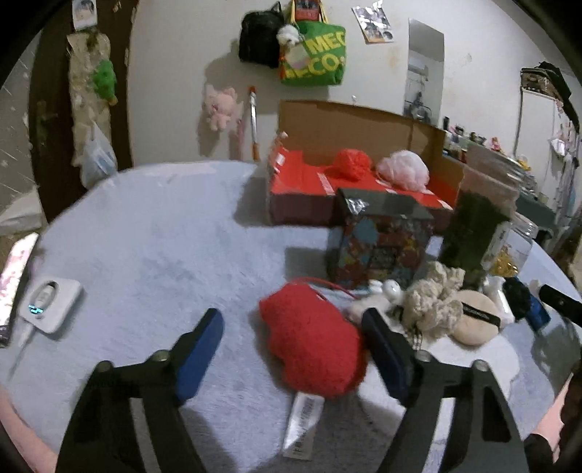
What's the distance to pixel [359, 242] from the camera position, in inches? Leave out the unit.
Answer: 5.4
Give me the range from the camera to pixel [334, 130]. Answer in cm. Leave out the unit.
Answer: 39.1
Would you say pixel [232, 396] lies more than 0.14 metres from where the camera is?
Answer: No.
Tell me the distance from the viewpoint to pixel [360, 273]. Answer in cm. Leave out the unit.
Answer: 15.3
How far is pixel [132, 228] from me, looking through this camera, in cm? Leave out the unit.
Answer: 21.2
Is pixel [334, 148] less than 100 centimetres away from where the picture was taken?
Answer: Yes.
